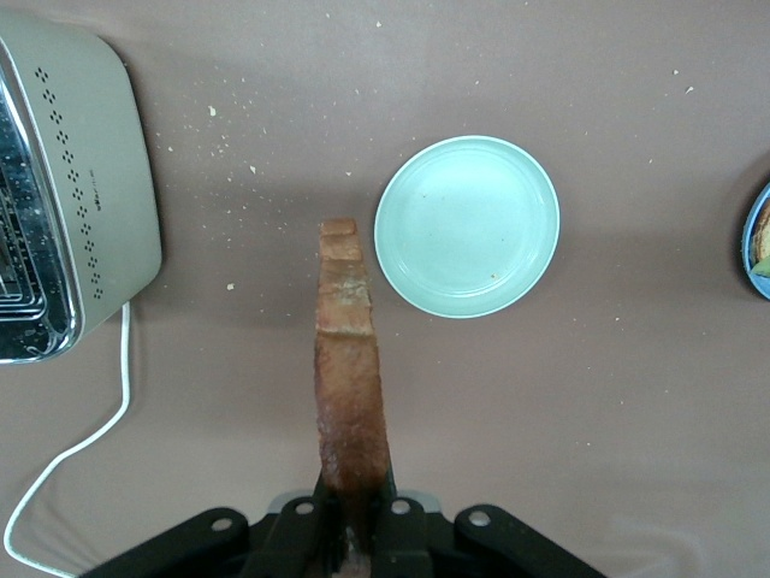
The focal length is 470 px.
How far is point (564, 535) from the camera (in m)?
0.709
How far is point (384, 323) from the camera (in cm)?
55.5
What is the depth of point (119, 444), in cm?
59.8
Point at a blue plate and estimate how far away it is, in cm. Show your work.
Location: (466, 223)
Opposite edges: (374, 226), (558, 226)
Size in the image = 558 - 374 = 184 px
True size ≈ 19.9 cm
Depth = focal length · true size / size in the image = 470 · 19.9 / 184 = 50.8 cm
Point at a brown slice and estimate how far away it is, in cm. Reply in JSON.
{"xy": [349, 394], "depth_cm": 11.3}
